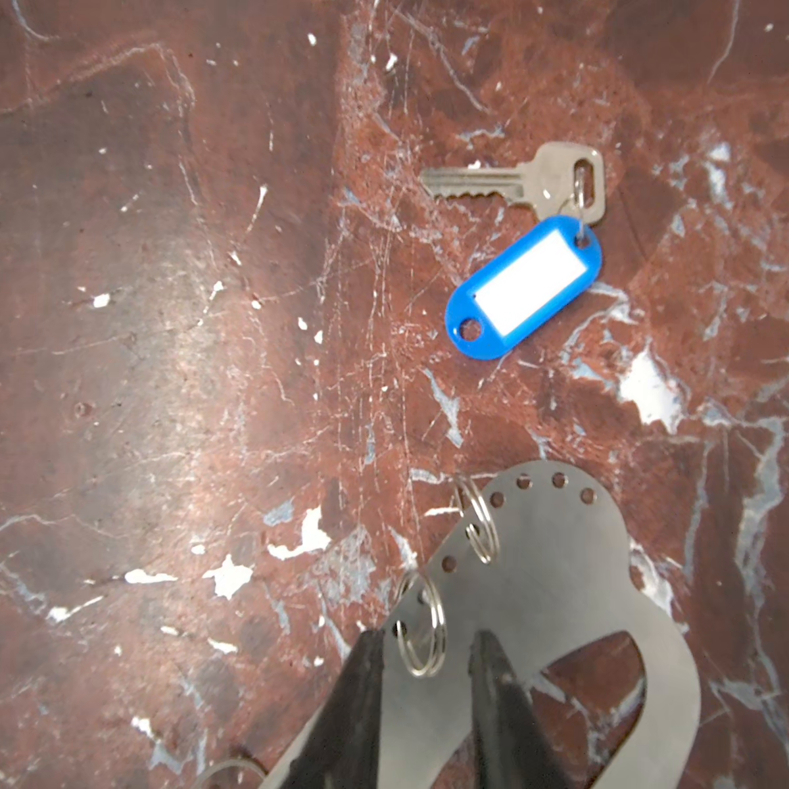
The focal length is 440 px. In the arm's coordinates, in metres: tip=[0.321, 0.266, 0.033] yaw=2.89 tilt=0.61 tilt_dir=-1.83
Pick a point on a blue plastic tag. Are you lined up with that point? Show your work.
Blue plastic tag: at (544, 269)
Going straight down, the gripper lands at: (415, 616)
Gap right in the picture ≈ 0.036 m
Gap up in the picture ≈ 0.088 m
Picture right, in the arm's axes = (cos(yaw), sin(yaw)) = (cos(2.89), sin(2.89)) = (-0.969, 0.249)
Picture up, in the arm's axes = (-sin(yaw), cos(yaw)) = (-0.249, -0.969)
Move = gap right * picture right + gap up * picture up = 0.036 * (-0.969, 0.249) + 0.088 * (-0.249, -0.969) = (-0.057, -0.076) m
New position = tip + move = (0.321, 0.266) + (-0.057, -0.076) = (0.264, 0.190) m
Length of the move = sqrt((-0.057)^2 + (-0.076)^2) = 0.095 m
Lined up (within 0.02 m)? 0.095 >= 0.02, so no
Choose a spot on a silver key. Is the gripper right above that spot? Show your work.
Silver key: at (549, 182)
Going straight down, the gripper lands at: (415, 616)
Gap right in the picture ≈ 0.039 m
Gap up in the picture ≈ 0.113 m
Picture right, in the arm's axes = (cos(yaw), sin(yaw)) = (cos(2.89), sin(2.89)) = (-0.969, 0.249)
Picture up, in the arm's axes = (-sin(yaw), cos(yaw)) = (-0.249, -0.969)
Move = gap right * picture right + gap up * picture up = 0.039 * (-0.969, 0.249) + 0.113 * (-0.249, -0.969) = (-0.066, -0.100) m
New position = tip + move = (0.321, 0.266) + (-0.066, -0.100) = (0.255, 0.166) m
Length of the move = sqrt((-0.066)^2 + (-0.100)^2) = 0.120 m
Lined up (within 0.02 m)? 0.120 >= 0.02, so no
